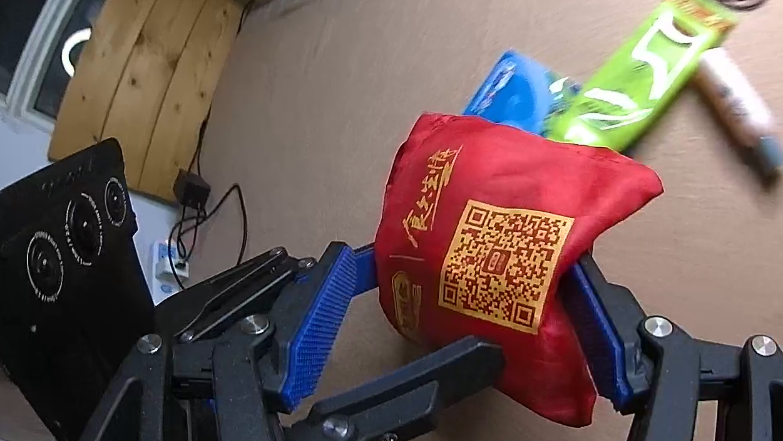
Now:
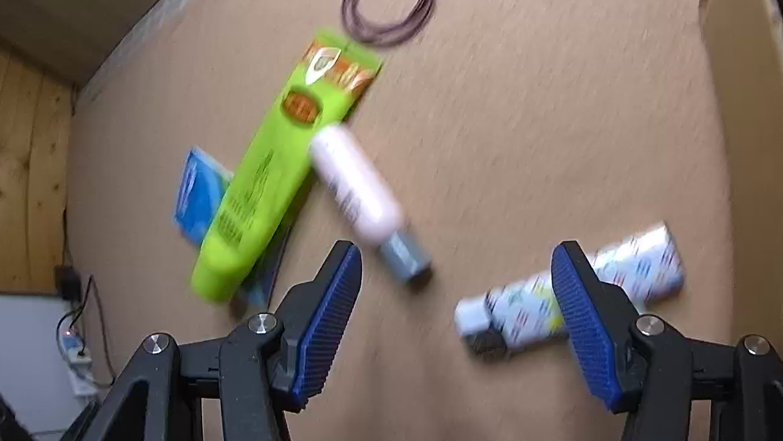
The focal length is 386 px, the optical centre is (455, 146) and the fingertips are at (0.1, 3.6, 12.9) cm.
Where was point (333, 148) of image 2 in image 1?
[719, 66]
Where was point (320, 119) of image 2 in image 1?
[696, 44]
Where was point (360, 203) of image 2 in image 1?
[746, 108]
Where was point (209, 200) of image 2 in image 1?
[533, 98]
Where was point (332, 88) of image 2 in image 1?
[700, 25]
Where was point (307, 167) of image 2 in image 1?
[688, 77]
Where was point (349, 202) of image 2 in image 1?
[735, 106]
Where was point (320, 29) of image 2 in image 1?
out of view
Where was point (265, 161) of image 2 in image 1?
[638, 66]
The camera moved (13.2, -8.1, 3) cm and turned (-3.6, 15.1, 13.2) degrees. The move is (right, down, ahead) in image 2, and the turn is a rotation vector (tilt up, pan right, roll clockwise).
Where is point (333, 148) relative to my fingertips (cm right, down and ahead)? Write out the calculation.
Match in image 1: (719, 66)
Lens distortion: too large to triangulate
Depth by eye ≈ 16.0 cm
Right of the camera = (x - centre x) · depth / focal length = (333 - 455) · 16.0 / 386 = -5.1 cm
Down from the camera = (y - centre y) · depth / focal length = (148 - 146) · 16.0 / 386 = 0.1 cm
Offset = (right, down, depth) - fingertips = (-5.1, 0.1, 16.0) - (0.1, 3.6, 12.9) = (-5.2, -3.5, 3.1) cm
Is that point where the fingertips would close? no
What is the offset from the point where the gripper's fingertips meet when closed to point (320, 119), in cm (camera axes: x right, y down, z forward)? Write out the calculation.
Match in image 1: (696, 44)
Lens distortion: too large to triangulate
Depth by eye ≈ 17.5 cm
Right of the camera ≈ -6.4 cm
Down from the camera ≈ -1.3 cm
Offset = (right, down, depth) - fingertips = (-6.4, -1.3, 17.5) - (0.1, 3.6, 12.9) = (-6.5, -4.9, 4.6) cm
Is that point where the fingertips would close? no
